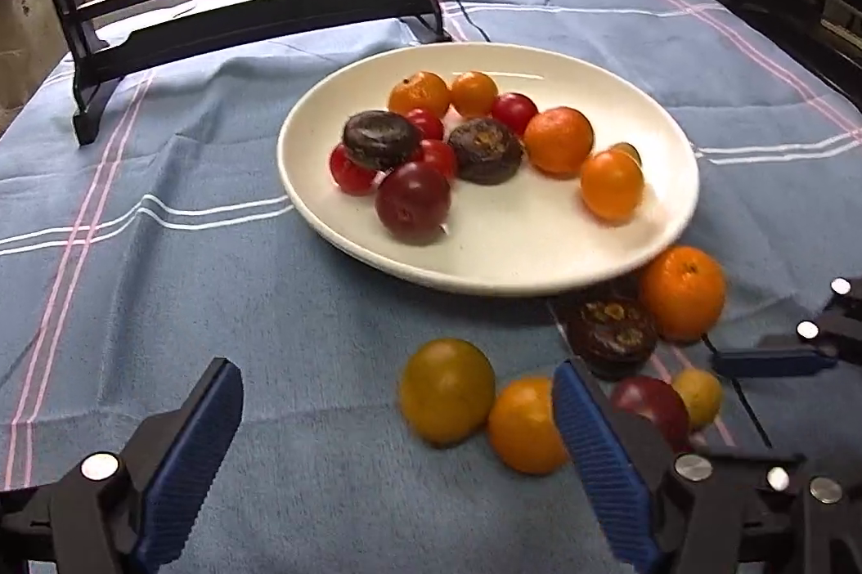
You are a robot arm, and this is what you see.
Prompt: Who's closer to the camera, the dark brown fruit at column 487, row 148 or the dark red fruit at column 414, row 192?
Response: The dark red fruit

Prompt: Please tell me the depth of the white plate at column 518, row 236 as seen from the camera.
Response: 26.6 centimeters

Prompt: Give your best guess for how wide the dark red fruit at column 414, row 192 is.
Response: 3.7 centimeters

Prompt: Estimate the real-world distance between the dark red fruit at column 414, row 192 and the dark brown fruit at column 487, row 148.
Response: 6.7 centimeters

